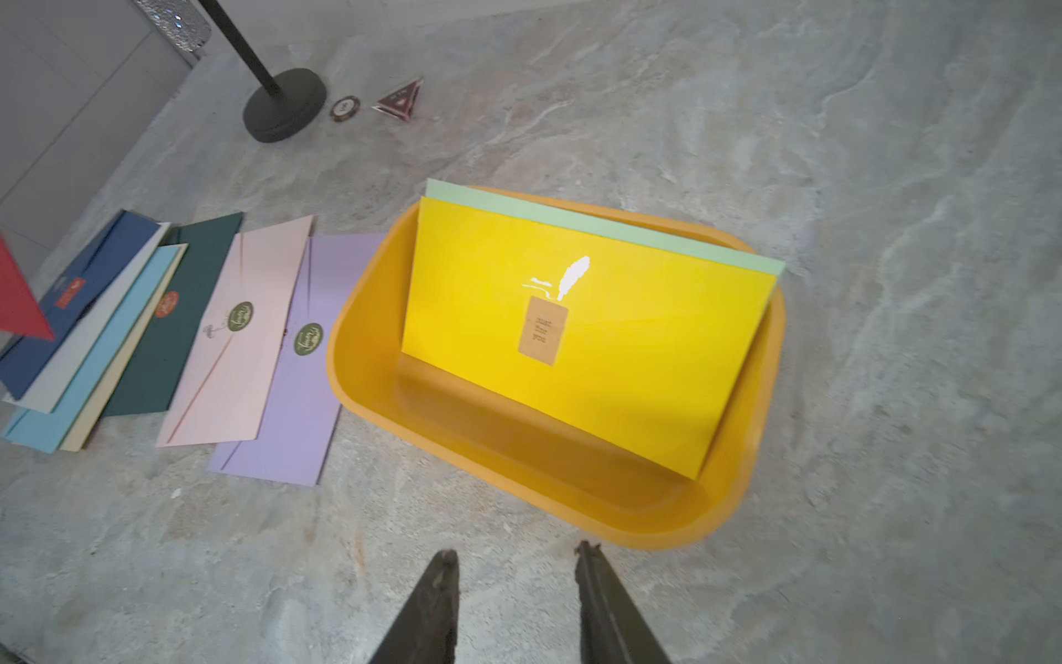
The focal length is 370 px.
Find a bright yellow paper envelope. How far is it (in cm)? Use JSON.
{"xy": [606, 330], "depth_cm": 21.8}
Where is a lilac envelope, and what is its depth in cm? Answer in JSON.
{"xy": [282, 455], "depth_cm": 29.5}
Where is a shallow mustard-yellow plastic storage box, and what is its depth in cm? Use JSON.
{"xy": [610, 492], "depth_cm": 23.0}
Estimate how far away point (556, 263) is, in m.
0.221
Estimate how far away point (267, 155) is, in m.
0.474
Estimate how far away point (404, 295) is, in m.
0.276
